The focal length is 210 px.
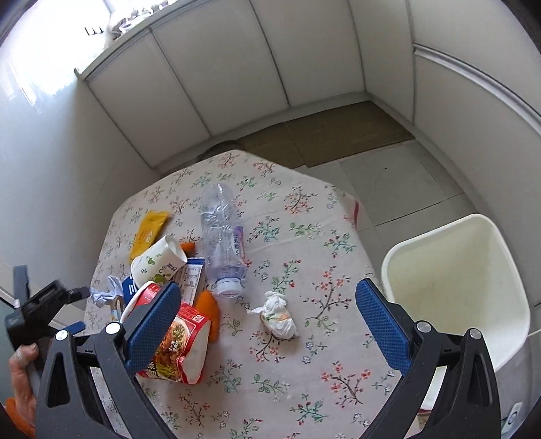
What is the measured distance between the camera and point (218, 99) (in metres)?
0.82

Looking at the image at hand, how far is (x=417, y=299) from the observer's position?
0.874 ft

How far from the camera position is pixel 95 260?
0.56 meters

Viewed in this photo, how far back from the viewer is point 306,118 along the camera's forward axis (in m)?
0.96

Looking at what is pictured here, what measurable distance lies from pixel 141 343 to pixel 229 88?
961 millimetres

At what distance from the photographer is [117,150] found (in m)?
0.78

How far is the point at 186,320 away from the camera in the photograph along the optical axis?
7.77 inches

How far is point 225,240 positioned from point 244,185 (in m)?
0.16

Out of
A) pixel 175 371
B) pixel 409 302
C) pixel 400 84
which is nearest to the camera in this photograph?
pixel 175 371

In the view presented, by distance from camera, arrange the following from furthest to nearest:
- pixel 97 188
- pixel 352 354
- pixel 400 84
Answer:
pixel 97 188
pixel 400 84
pixel 352 354

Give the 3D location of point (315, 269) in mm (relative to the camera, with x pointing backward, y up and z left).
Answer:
(-265, -63, -58)

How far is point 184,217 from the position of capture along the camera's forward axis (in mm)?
396

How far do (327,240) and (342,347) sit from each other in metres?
0.14

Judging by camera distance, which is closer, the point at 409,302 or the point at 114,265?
the point at 409,302

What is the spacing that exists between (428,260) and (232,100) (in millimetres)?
923

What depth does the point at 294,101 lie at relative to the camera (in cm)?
88.4

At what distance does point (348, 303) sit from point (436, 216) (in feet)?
1.60

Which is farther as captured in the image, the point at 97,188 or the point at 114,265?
the point at 97,188

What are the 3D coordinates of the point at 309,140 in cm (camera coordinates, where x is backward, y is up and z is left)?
(-85.2, 33.4, -16.4)

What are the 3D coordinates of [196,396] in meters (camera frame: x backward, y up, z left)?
(-0.200, -0.235, 0.098)

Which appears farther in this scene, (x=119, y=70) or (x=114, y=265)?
(x=119, y=70)

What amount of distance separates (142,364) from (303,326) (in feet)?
0.66

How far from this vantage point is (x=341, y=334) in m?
0.21
